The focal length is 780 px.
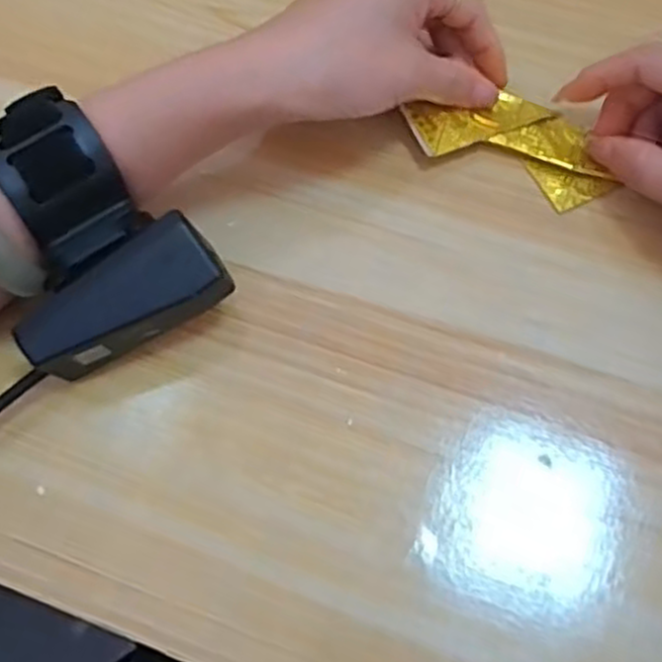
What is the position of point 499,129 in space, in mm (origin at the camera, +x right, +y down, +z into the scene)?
(72, -87, 322)

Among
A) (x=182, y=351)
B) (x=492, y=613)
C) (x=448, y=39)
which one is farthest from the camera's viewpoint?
(x=448, y=39)

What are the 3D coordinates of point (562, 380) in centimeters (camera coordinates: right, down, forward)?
(8.6, 1.7, 29.3)

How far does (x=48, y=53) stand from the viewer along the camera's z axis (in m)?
0.36

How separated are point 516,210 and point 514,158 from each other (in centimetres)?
2.4

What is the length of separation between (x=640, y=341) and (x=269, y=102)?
0.17 metres

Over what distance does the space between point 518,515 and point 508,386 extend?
4.4 centimetres

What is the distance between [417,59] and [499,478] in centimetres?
15.6

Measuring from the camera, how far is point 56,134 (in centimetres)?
25.2

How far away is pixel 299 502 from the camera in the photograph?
0.919 ft

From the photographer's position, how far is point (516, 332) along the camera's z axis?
300mm

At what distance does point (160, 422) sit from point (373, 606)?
9.5 centimetres

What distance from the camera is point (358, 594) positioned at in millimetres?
269

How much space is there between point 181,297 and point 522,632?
15.3 centimetres

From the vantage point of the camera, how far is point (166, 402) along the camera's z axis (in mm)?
292

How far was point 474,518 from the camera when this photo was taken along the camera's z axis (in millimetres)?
277

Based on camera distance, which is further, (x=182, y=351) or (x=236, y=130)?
(x=182, y=351)

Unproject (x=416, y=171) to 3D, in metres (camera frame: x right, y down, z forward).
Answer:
(0.036, -0.069, 0.324)

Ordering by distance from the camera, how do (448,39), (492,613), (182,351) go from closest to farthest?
(492,613) < (182,351) < (448,39)

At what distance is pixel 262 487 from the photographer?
0.28 meters

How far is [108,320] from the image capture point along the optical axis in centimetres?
26.7

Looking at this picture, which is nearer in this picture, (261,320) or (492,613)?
(492,613)

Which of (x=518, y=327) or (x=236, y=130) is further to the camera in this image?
(x=518, y=327)
